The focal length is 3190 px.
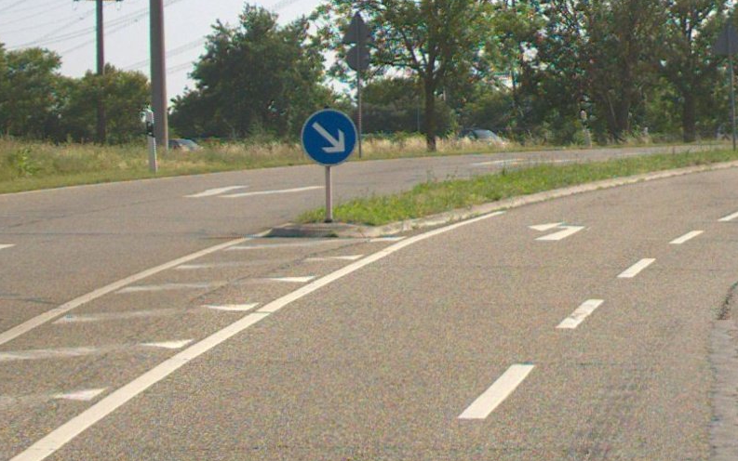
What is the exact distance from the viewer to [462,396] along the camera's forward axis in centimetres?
1605

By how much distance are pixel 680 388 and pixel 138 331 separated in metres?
4.82

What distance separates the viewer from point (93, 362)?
1793 centimetres

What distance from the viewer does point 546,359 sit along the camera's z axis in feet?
60.2

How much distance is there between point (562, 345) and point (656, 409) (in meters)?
3.99

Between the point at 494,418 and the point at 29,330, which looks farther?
the point at 29,330

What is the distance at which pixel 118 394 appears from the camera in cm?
1604

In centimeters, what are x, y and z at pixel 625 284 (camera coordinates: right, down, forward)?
(206, 44, 2553)

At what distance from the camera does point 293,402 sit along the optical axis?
15.7 m

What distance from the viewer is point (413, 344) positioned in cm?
1946

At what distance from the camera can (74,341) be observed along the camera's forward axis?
63.8 feet

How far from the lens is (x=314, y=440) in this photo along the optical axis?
1409cm

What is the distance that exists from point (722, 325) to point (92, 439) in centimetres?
802

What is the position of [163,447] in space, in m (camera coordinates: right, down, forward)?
(-0.88, 0.92, 13.72)

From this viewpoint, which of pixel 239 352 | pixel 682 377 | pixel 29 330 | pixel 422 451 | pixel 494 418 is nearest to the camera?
pixel 422 451

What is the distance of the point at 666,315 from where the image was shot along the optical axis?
21797mm

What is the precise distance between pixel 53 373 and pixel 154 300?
19.7 ft

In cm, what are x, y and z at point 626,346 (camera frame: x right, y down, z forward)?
(156, 70, 1931)

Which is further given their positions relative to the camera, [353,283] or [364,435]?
[353,283]

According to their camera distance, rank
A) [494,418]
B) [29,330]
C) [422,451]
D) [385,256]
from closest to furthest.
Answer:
[422,451] → [494,418] → [29,330] → [385,256]

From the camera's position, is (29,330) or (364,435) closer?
(364,435)

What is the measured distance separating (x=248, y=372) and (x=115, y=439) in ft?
10.9

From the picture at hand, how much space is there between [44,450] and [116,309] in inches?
337
